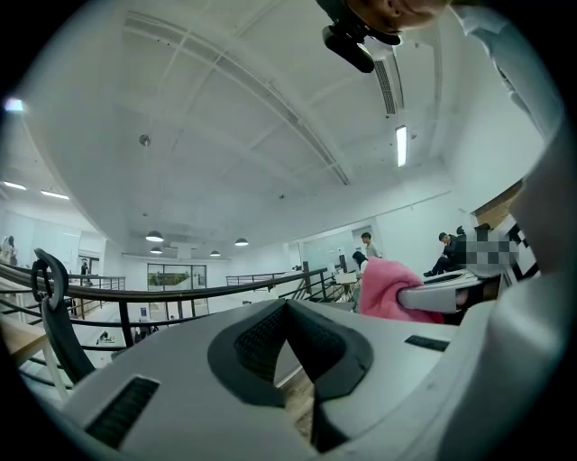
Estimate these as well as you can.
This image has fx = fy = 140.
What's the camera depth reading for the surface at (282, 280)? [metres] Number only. 1.66
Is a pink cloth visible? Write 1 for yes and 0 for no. 1
